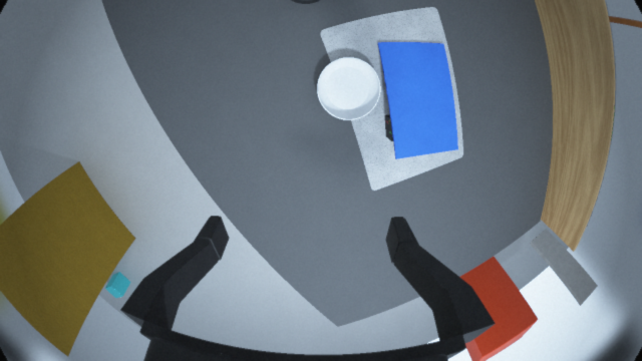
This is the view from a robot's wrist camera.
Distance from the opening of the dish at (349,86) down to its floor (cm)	1.8
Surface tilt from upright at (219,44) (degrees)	90
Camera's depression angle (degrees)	62
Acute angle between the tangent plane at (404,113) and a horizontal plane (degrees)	14
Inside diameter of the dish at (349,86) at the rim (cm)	10.5
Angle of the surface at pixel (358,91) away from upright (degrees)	90
